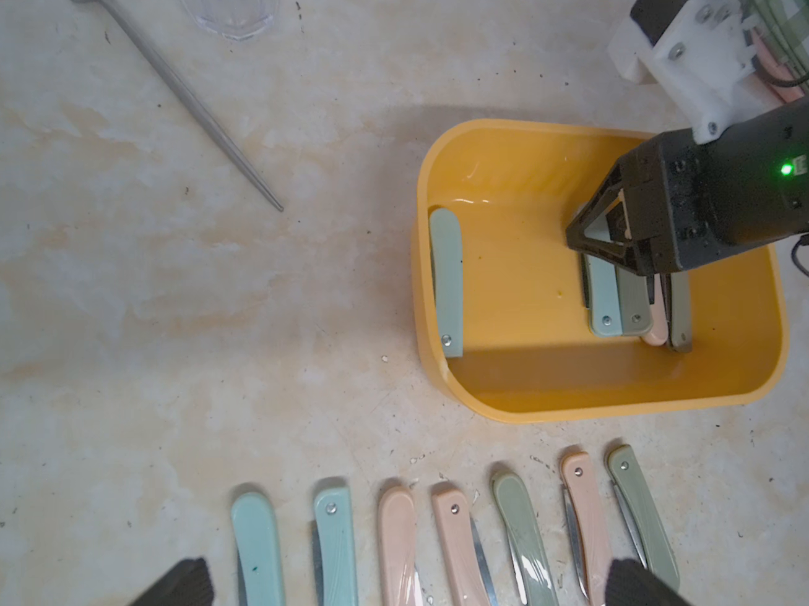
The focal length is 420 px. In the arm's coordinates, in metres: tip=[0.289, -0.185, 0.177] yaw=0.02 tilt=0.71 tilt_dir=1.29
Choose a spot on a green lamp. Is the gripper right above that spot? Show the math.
Green lamp: pixel (787, 168)
Where the gripper would land: (322, 470)
Gap right in the image ≈ 0.166 m
Gap up in the image ≈ 0.122 m
Image right, in the arm's axes = (cos(yaw), sin(yaw)) = (cos(0.02), sin(0.02)) = (1.000, 0.020)
Image up, in the arm's axes = (-sin(yaw), cos(yaw)) = (-0.020, 1.000)
Move = gap right × image right + gap up × image up = 0.166 × (1.000, 0.020) + 0.122 × (-0.020, 1.000) = (0.164, 0.125) m
Goal = tip + move = (0.289, -0.185) + (0.164, 0.125) = (0.453, -0.060) m
Distance to move = √(0.164² + 0.125²) = 0.206 m
Lined up (within 0.02 m)? 0.206 ≥ 0.02, so no
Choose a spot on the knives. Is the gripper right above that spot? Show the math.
Knives: pixel (465, 573)
Where the gripper would land: (322, 470)
Gap right in the image ≈ 0.088 m
Gap up in the image ≈ -0.057 m
Image right, in the arm's axes = (cos(yaw), sin(yaw)) = (cos(0.02), sin(0.02)) = (1.000, 0.020)
Image up, in the arm's axes = (-sin(yaw), cos(yaw)) = (-0.020, 1.000)
Move = gap right × image right + gap up × image up = 0.088 × (1.000, 0.020) + (-0.057) × (-0.020, 1.000) = (0.089, -0.055) m
Goal = tip + move = (0.289, -0.185) + (0.089, -0.055) = (0.378, -0.240) m
Distance to move = √(0.089² + (-0.055)²) = 0.105 m
Lined up (within 0.02 m)? 0.105 ≥ 0.02, so no
